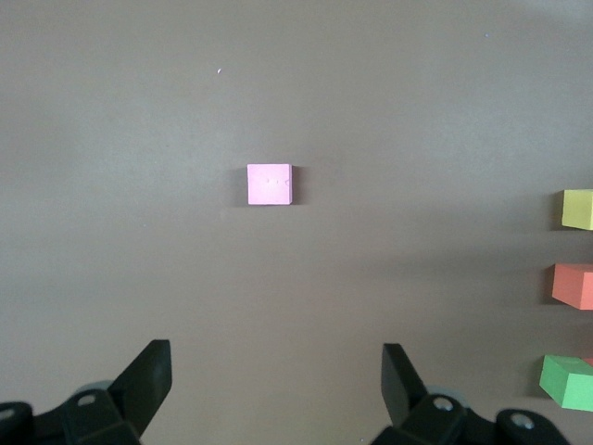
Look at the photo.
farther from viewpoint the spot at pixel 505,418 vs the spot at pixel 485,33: the spot at pixel 485,33
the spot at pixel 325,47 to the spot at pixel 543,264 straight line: 509 millimetres
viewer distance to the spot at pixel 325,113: 578 millimetres
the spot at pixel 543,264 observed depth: 601 millimetres
